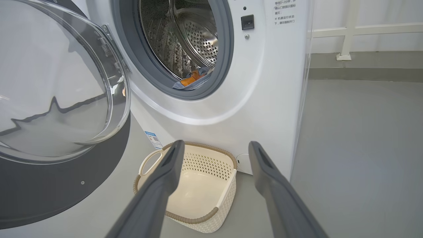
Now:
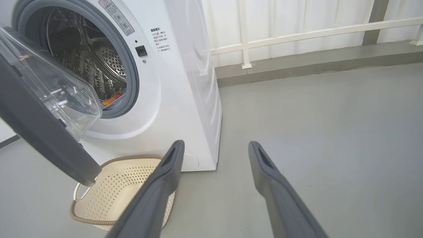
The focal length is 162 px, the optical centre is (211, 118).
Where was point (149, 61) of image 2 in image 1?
[255, 37]
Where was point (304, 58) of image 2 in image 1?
out of view
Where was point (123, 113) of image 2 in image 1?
[204, 96]
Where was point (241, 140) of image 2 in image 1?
[327, 152]
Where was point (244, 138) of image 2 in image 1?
[332, 152]
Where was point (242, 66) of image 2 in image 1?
[338, 57]
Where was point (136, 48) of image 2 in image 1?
[242, 18]
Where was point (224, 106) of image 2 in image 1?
[304, 103]
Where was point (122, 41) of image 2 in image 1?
[226, 8]
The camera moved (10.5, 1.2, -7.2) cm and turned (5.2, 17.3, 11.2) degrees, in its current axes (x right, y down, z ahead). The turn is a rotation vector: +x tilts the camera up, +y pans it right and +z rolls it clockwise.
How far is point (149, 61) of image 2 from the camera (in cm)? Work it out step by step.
Same point in image 1: (255, 37)
Lens distortion: small
Without the rotation = (255, 37) rotated by (-5.2, -17.3, -11.2) degrees = (191, 54)
Disparity in x = 191 - 149 = 42 px
Pixels from centre = 191 - 211 = -20 px
Depth = (focal length * move right - pixels from centre * move ahead) / disparity = (162 * 10.5 - (-20) * (-7.2)) / 42 = (1701 - 144) / 42 = 1557 / 42 = 37.1 cm
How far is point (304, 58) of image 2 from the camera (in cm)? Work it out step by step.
Same point in image 1: out of view, so can't triangulate
Estimated depth ≈ 104.6 cm
